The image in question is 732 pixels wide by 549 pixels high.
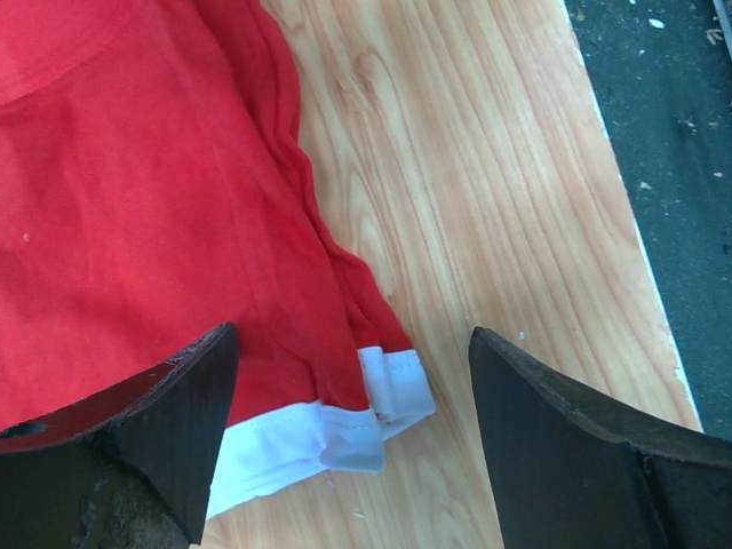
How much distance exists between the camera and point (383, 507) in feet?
0.560

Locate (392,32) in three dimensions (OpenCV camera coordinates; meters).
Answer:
(0.008, -0.073, 0.148)

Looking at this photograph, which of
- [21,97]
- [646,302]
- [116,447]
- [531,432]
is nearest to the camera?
[116,447]

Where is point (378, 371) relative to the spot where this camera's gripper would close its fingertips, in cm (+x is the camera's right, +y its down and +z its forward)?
(0.7, 1.0, 0.1)

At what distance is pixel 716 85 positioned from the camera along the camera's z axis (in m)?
0.143

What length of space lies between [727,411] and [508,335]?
72 millimetres

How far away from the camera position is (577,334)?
14.4cm

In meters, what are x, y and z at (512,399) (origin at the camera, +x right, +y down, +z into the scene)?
(0.032, 0.028, 0.109)

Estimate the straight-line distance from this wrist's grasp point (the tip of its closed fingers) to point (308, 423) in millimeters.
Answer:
35

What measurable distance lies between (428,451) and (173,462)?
0.092 m

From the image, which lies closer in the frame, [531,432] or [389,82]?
[531,432]

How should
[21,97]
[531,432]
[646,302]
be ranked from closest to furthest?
[531,432], [646,302], [21,97]

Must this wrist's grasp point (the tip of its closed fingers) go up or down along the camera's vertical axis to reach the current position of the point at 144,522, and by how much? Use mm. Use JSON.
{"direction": "down", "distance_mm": 23}

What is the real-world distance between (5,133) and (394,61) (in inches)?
5.63

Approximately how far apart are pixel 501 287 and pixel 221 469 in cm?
11.5

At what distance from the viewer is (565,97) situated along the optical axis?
13.7 cm

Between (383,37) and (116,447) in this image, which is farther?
(383,37)

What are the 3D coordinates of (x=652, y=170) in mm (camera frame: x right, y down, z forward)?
(87, -31, 150)

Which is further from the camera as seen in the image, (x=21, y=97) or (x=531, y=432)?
(x=21, y=97)

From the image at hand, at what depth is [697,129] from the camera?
5.73 inches

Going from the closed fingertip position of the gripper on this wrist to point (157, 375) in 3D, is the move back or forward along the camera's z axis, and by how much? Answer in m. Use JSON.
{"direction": "back", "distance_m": 0.049}

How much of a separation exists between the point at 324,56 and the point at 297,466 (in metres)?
0.135

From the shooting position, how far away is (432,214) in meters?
0.152

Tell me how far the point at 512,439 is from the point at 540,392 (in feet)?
0.061

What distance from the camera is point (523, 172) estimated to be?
0.142 m

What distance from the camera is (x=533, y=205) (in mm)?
143

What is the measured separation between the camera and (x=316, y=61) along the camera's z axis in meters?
0.157
